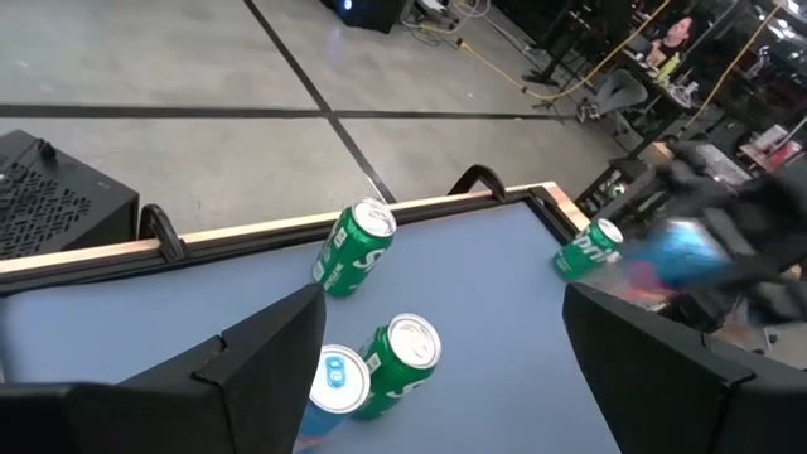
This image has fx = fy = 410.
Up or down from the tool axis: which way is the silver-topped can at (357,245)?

down

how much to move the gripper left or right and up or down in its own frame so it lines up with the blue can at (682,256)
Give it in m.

0.242 to the right / 0.094 down

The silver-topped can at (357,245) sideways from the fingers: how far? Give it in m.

0.067 to the left

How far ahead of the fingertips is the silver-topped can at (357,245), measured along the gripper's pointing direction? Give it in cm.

31.9

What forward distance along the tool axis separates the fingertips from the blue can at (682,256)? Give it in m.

0.246

